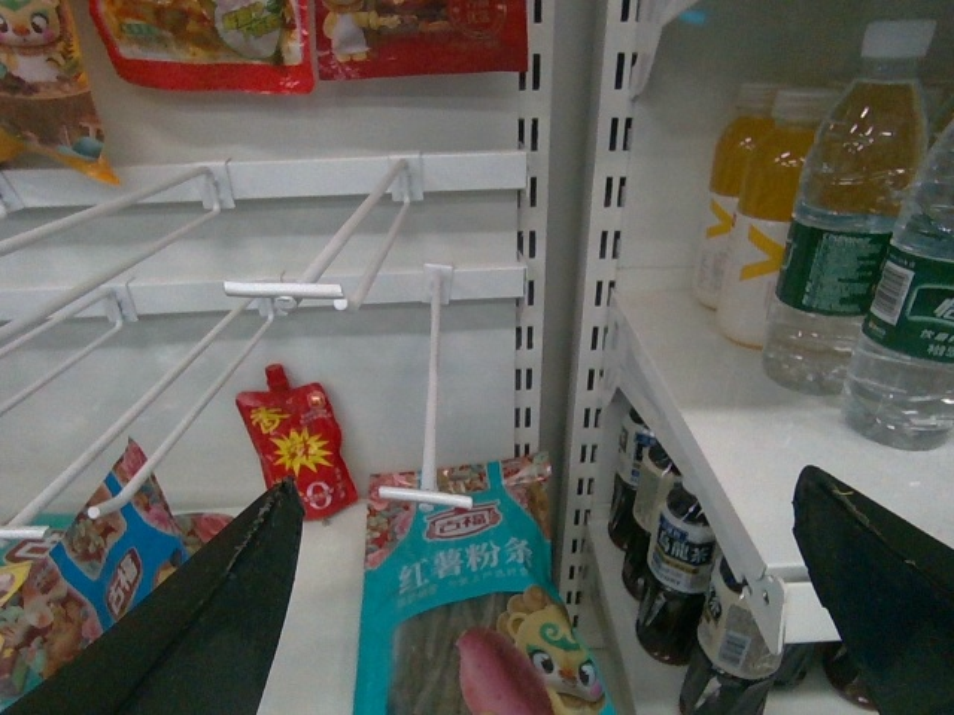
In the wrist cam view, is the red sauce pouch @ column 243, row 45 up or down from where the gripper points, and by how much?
You need 5.6 cm up.
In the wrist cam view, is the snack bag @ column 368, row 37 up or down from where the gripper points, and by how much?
You need 6.0 cm up.
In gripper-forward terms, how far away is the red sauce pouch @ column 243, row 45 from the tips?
About 39.7 cm, forward only.
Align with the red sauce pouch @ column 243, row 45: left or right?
That's left.
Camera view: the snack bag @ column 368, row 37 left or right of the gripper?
That's left.
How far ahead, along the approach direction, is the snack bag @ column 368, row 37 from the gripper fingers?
Something like 39.9 cm.
